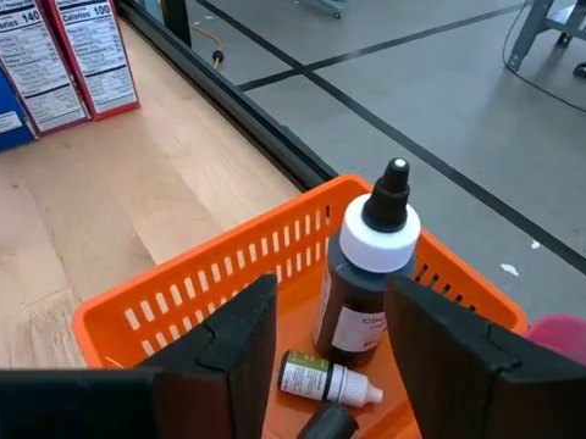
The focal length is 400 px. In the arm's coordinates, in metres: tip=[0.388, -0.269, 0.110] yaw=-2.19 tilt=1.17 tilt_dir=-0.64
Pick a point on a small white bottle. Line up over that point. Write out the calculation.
Small white bottle: at (325, 378)
Where the gripper would land: (306, 414)
Gap right in the image: about 0.008 m
Gap up in the image: about 0.013 m
Image right, in the arm's axes = (cos(yaw), sin(yaw)) = (cos(-2.19), sin(-2.19)) = (-0.580, -0.814)
Image up, in the arm's axes = (-sin(yaw), cos(yaw)) = (0.814, -0.580)
Move = gap right * image right + gap up * image up = 0.008 * (-0.580, -0.814) + 0.013 * (0.814, -0.580) = (0.006, -0.014) m
Target = tip + move = (0.388, -0.269) + (0.006, -0.014) = (0.394, -0.283) m
Length of the move = sqrt(0.006^2 + (-0.014)^2) = 0.015 m
Lined up to begin with (within 0.02 m)? 0.015 < 0.02, so yes
